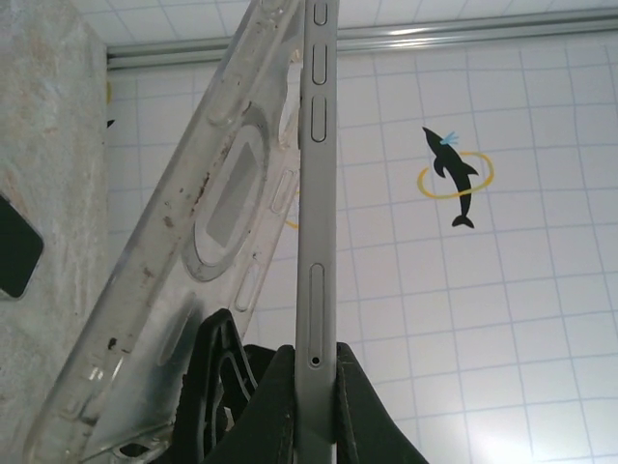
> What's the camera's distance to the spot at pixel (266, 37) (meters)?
0.094 meters
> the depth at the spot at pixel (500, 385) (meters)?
0.604 meters
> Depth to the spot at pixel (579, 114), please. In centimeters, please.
67.1 centimeters
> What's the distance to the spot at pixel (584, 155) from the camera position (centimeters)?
66.1 centimeters
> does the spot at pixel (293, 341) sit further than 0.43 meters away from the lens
yep
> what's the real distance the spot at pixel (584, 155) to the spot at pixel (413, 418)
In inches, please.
21.3 inches
